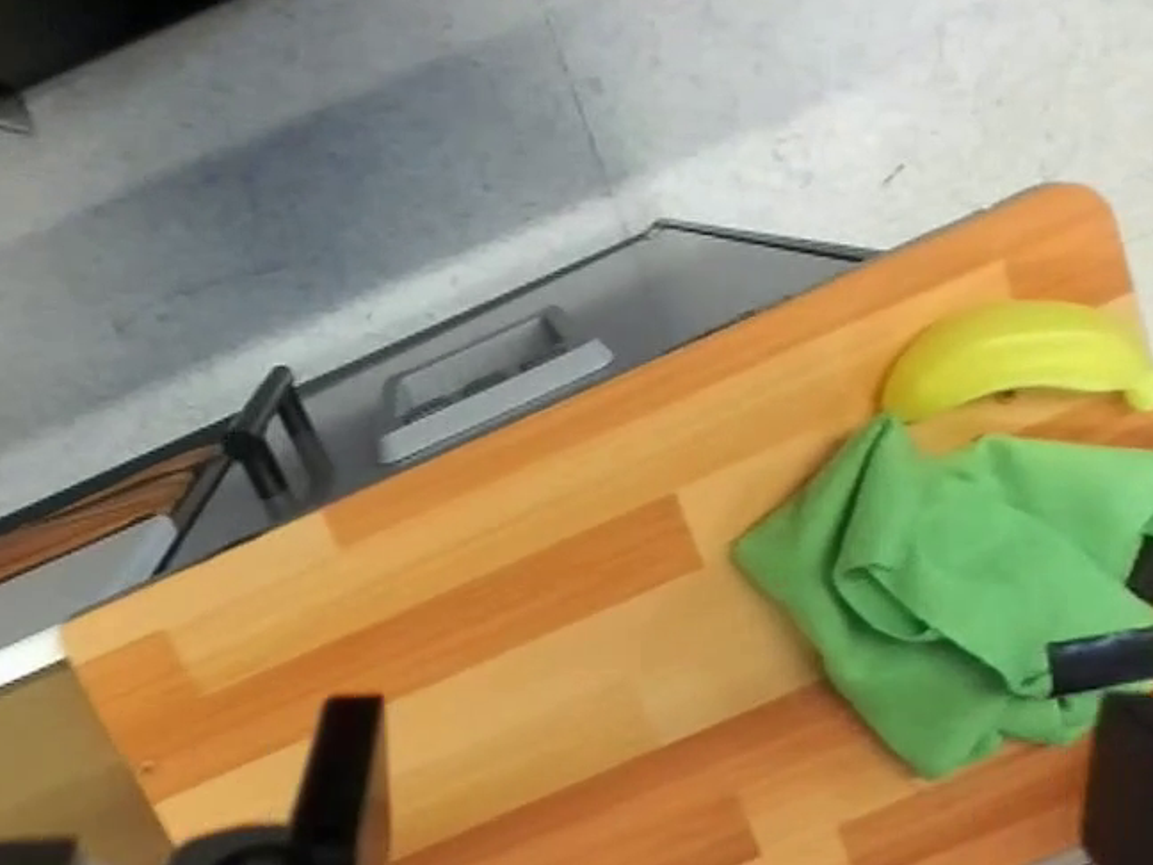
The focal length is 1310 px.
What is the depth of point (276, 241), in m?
1.029
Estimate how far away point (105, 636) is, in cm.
48.1
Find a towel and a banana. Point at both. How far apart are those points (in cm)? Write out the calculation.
Towel: at (942, 565), depth ≈ 45.2 cm
Banana: at (1020, 342), depth ≈ 45.8 cm
Difference across the image ≈ 8.4 cm
Depth difference = 45.8 − 45.2 = 0.6 cm
Total distance = √(difference across the image² + depth difference²) = √(8.4² + 0.6²) = 8.4 cm
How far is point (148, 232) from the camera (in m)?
1.020
